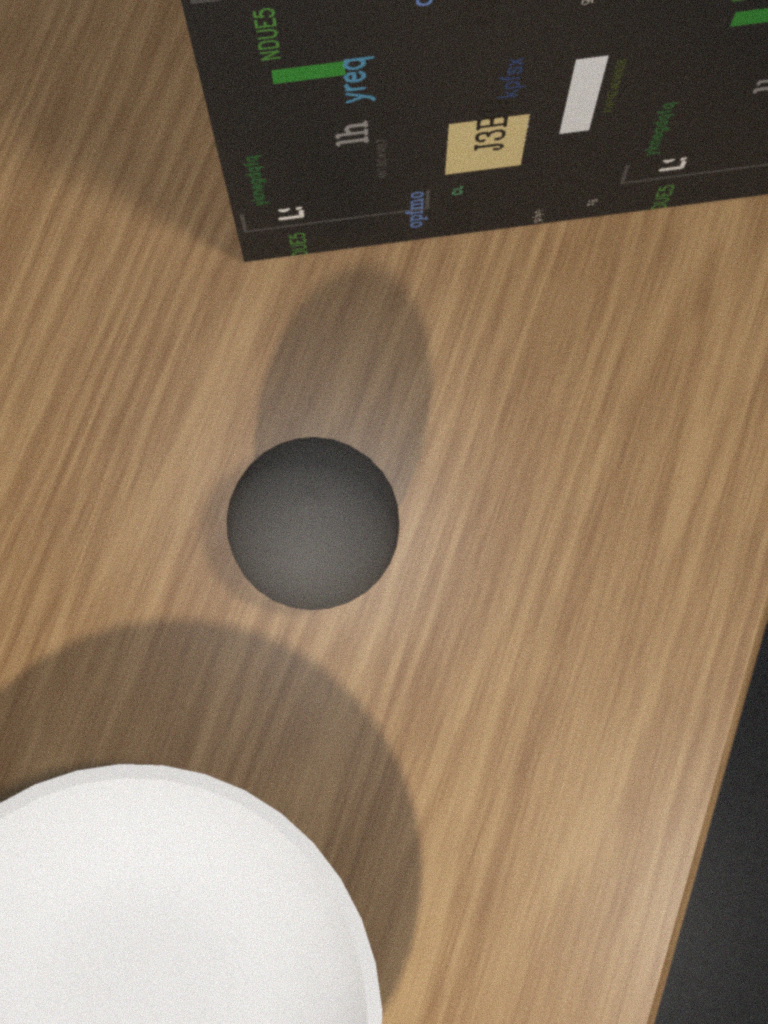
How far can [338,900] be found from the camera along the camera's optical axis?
29.7cm

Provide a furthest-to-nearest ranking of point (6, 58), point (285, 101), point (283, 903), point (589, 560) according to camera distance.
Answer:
point (6, 58) > point (589, 560) > point (283, 903) > point (285, 101)

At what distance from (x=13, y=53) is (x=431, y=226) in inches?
4.90

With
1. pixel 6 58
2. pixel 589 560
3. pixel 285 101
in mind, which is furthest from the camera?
pixel 6 58

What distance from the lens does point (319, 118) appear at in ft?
0.980

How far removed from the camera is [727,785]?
1.170 metres

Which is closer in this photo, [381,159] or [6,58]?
[381,159]

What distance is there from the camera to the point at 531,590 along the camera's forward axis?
13.39 inches

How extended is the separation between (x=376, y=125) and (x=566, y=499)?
0.334 ft

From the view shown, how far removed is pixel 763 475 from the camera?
347mm

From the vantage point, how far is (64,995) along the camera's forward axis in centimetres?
31.4

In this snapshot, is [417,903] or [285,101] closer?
[285,101]

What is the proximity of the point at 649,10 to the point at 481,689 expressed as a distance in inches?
6.10

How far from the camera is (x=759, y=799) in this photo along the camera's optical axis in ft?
3.827

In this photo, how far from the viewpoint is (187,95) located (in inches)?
14.73

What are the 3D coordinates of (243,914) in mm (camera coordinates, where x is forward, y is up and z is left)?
(317, -91, 32)

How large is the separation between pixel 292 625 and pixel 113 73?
158mm

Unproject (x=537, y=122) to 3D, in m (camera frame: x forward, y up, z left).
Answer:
(0.313, 0.087, -0.034)

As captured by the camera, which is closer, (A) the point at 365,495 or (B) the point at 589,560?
(A) the point at 365,495

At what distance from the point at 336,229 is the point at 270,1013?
18.6cm

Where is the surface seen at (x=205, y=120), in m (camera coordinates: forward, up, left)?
(0.372, 0.104, 0.047)

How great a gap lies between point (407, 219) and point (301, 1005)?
188 millimetres

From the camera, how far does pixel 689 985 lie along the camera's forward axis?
113.0cm
